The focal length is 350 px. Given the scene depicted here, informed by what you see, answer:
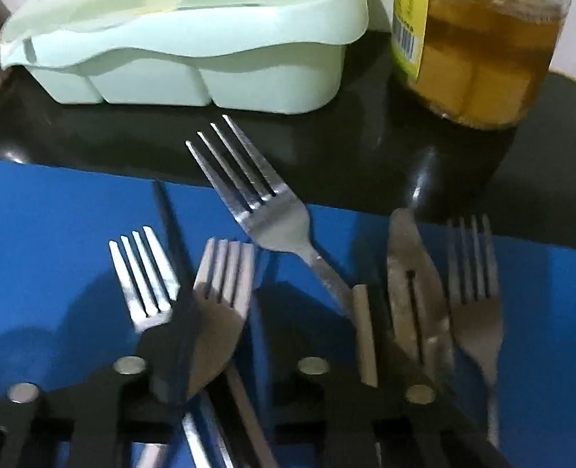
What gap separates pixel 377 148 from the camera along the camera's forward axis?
0.163 metres

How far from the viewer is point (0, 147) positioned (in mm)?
197

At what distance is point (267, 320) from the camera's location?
104 mm

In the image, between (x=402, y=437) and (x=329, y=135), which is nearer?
(x=402, y=437)

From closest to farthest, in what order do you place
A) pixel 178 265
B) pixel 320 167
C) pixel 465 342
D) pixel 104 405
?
pixel 104 405
pixel 465 342
pixel 178 265
pixel 320 167

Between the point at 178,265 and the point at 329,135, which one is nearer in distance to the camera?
the point at 178,265

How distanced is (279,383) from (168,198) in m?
0.110

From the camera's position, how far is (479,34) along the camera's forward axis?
4.43 inches

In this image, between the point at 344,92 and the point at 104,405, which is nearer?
the point at 104,405

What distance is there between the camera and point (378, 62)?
189mm

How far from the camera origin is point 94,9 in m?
0.137

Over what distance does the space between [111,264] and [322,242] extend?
9.5 centimetres

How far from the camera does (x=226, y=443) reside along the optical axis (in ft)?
0.358

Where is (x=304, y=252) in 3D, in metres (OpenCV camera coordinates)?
(0.006, 0.007, 0.140)

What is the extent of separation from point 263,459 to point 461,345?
0.270ft

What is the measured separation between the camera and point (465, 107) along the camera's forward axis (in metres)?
0.147

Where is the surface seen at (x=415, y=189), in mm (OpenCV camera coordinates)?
(59, -19, 152)

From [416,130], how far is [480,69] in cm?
4.8

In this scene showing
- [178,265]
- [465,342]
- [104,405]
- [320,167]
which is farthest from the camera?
[320,167]

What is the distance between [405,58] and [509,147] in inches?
2.88

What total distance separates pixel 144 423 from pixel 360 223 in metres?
0.111

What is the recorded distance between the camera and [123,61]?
152mm

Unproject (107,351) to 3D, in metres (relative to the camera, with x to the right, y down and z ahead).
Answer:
(-0.074, 0.052, 0.129)
